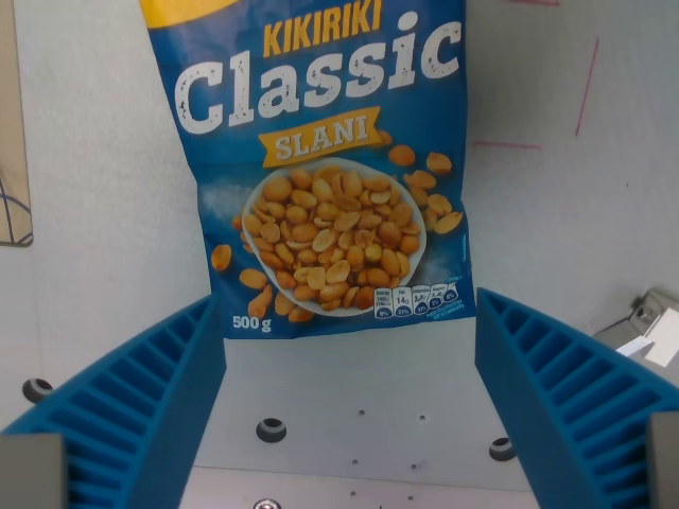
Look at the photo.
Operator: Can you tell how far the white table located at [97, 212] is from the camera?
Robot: Maybe 333 millimeters.
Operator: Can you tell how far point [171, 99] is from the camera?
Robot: Maybe 286 millimeters.
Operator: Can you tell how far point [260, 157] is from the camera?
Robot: Maybe 291 millimeters.
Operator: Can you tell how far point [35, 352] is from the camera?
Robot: Maybe 368 millimeters.
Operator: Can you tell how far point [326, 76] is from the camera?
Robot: Maybe 273 millimeters.
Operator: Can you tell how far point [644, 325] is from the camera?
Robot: Maybe 345 millimeters.
